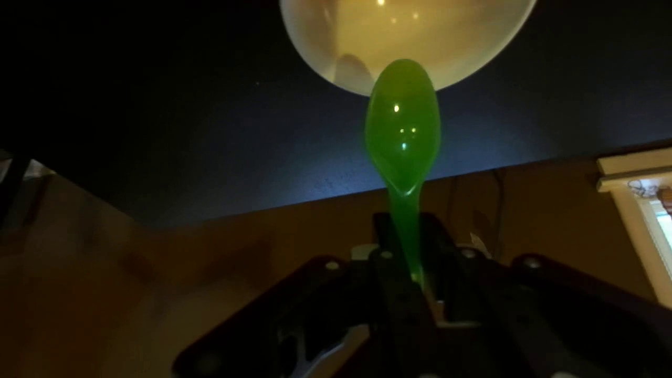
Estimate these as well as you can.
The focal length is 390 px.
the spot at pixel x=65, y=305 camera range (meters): 1.097
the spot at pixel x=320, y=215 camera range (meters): 1.089
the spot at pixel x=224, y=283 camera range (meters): 1.042
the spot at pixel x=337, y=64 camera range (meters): 0.208
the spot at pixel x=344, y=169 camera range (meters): 0.407
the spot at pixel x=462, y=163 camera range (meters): 0.400
